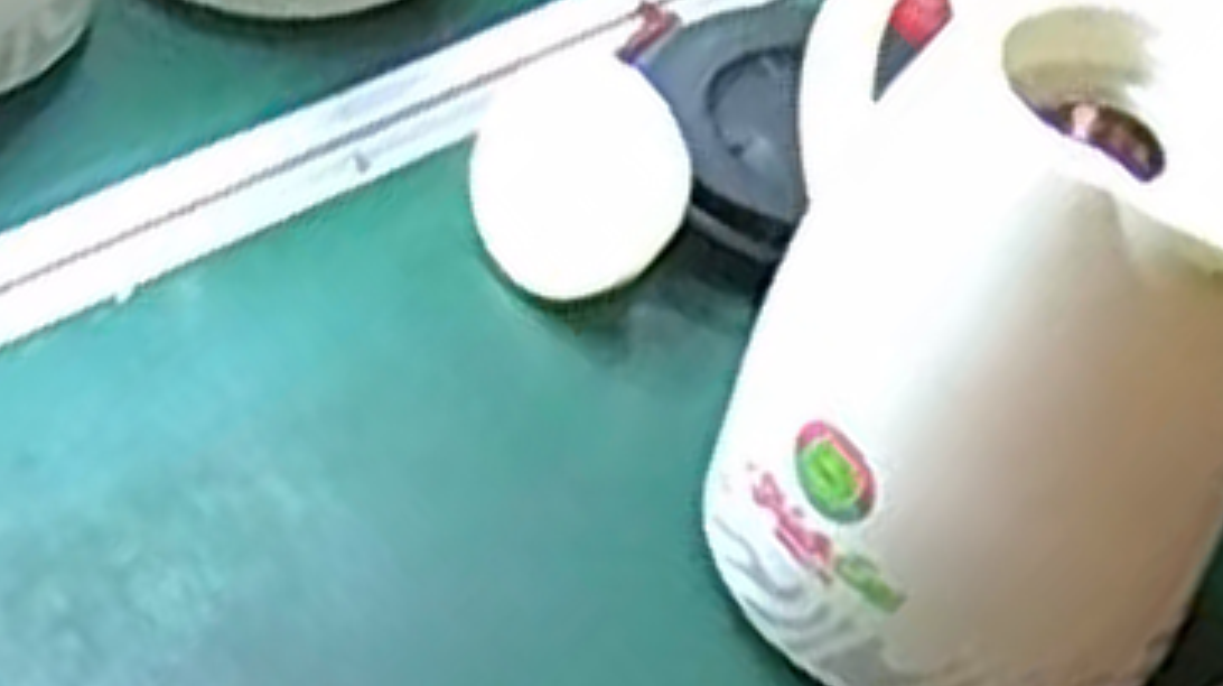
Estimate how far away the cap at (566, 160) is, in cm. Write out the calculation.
Edges: (578, 48), (578, 305)
Physical size: about 9.3 cm
Size in pixels = 305 - 48 = 257 px
Focal length: about 2440 px
Depth = focal length * physical size / size in pixels = 2440 * 9.3 / 257 = 88.3 cm
